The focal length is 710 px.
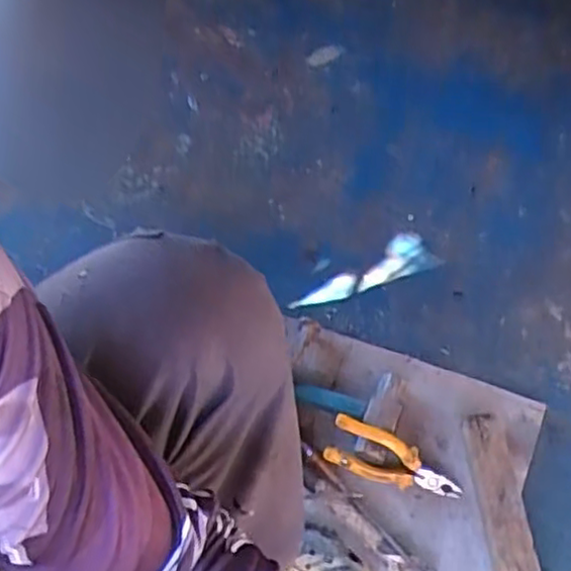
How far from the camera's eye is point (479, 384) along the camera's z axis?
2.828ft

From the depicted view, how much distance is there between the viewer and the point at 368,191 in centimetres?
105.2

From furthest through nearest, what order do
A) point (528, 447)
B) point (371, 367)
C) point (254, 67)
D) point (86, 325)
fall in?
point (254, 67)
point (371, 367)
point (528, 447)
point (86, 325)

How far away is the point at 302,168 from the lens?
3.560ft

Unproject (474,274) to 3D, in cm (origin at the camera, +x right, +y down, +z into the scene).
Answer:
(26.1, -1.5, 97.3)

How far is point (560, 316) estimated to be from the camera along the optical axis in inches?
36.63

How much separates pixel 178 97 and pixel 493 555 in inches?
33.13

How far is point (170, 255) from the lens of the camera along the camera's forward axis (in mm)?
400

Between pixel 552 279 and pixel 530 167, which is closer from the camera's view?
pixel 552 279

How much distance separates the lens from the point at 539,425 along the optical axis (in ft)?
2.73

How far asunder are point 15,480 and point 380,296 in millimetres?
719

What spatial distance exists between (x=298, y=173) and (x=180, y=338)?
754 millimetres

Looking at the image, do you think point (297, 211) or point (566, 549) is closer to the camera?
point (566, 549)

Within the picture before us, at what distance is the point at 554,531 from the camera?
2.590 ft

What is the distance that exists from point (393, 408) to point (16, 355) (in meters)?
0.61

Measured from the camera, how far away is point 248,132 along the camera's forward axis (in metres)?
1.13

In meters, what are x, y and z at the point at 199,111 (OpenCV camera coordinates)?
(-0.139, -0.280, 1.157)

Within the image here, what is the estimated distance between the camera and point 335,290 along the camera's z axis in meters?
0.97

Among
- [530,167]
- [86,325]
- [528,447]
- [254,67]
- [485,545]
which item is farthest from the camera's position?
[254,67]

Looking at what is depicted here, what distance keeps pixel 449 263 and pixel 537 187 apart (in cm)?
18.6

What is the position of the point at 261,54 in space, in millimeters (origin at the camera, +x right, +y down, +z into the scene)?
(-40, -387, 1203)

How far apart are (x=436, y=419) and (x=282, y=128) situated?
52.6 centimetres

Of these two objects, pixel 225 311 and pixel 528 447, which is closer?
pixel 225 311
